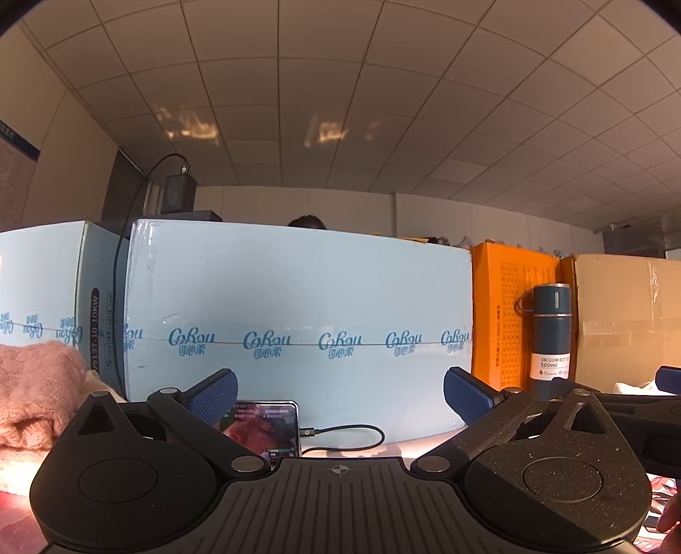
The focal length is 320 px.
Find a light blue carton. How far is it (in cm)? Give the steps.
Pixel: (298, 324)
Edges: (288, 400), (309, 230)
Apparent size = √((309 − 288)² + (400 − 230)²) = 171 px
True size ≈ 19.8 cm
Distance from the camera = focal length × true size ÷ apparent size = 320 × 19.8 ÷ 171 = 37.1 cm
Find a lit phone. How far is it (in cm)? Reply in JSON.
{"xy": [264, 428], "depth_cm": 31.3}
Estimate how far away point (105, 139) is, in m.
2.280
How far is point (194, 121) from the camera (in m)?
2.421
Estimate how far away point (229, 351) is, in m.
0.330
